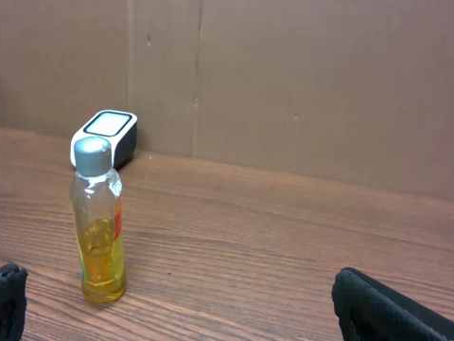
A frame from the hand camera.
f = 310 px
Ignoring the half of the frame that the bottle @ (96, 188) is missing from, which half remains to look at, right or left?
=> Left.
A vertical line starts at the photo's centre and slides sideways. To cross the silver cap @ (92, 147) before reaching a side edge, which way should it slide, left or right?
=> Left.
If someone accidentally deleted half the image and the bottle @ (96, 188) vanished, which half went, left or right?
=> Left.
